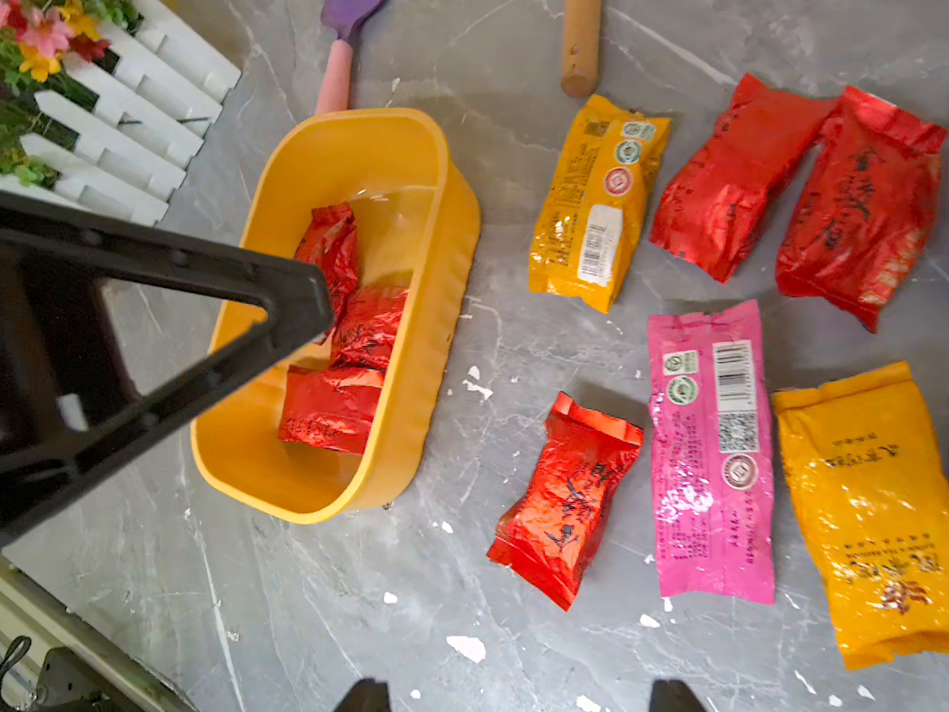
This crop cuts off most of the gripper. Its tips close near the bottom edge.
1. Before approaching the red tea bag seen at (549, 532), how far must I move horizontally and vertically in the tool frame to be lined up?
0.8 inches right / 3.6 inches down
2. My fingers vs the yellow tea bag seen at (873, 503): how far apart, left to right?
5.8 inches right
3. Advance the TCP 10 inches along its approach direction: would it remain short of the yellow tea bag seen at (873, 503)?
nope
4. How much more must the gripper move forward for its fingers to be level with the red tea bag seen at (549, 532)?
6.2 inches
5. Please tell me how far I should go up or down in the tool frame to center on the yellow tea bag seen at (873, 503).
1.7 inches down
